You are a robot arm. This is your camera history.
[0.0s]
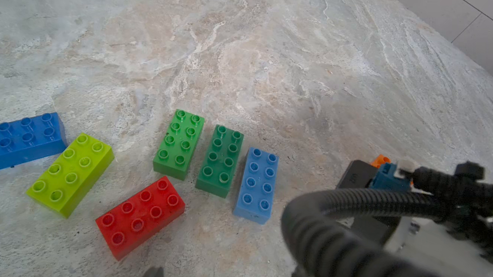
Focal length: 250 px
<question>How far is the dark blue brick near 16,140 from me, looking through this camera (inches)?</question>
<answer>About 8.3 inches.</answer>
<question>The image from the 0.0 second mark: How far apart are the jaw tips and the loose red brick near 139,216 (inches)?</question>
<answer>About 4.9 inches.</answer>
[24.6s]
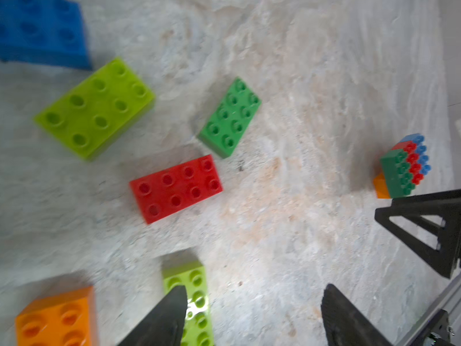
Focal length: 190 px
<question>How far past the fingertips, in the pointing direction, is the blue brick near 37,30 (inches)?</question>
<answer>About 2.8 inches.</answer>
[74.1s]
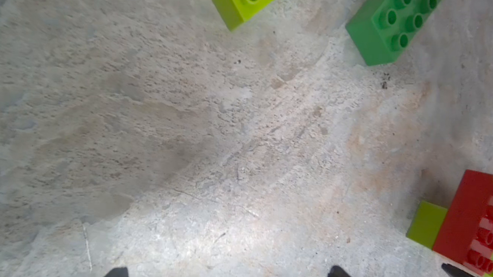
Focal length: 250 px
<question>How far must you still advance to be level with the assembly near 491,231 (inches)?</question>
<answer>About 2.4 inches.</answer>
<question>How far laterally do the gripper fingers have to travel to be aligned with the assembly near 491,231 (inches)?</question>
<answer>Right 7.1 inches.</answer>
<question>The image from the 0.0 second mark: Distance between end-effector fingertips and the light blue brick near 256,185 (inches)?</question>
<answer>About 5.4 inches.</answer>
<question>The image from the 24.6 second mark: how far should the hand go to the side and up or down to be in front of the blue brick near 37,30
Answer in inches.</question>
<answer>Left 4.9 inches, up 4.3 inches.</answer>
